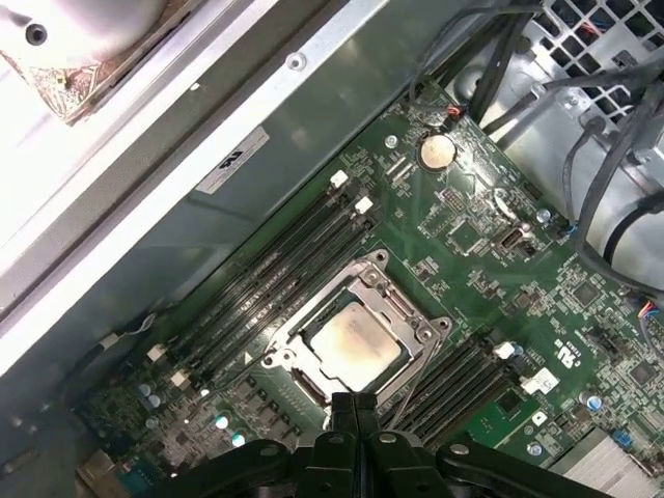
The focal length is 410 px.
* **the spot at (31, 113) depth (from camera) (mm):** 280
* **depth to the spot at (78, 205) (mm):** 102
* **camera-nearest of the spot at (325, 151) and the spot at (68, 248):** spot at (68, 248)
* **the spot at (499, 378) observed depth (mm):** 244
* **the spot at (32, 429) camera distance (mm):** 196
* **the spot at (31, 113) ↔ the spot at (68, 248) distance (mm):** 245
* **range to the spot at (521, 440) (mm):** 247
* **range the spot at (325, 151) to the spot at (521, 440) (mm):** 208
